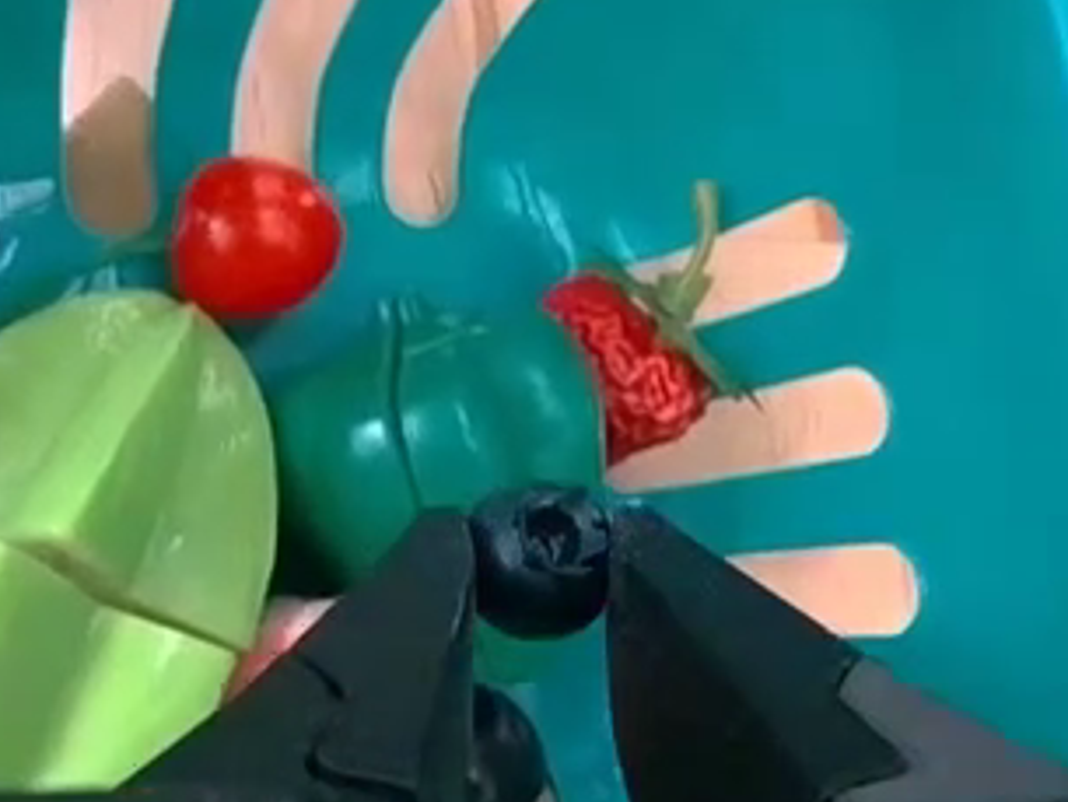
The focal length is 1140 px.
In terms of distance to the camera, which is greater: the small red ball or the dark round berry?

Between the small red ball and the dark round berry, the object deeper in the scene is the small red ball.

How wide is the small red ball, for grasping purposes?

Edge to edge, the small red ball spans 2.5 centimeters.

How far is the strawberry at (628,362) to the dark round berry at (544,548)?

The 3D distance between the strawberry and the dark round berry comes to 7.2 centimeters.

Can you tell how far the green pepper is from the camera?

From the viewpoint of this photo, the green pepper is 14.9 centimeters away.

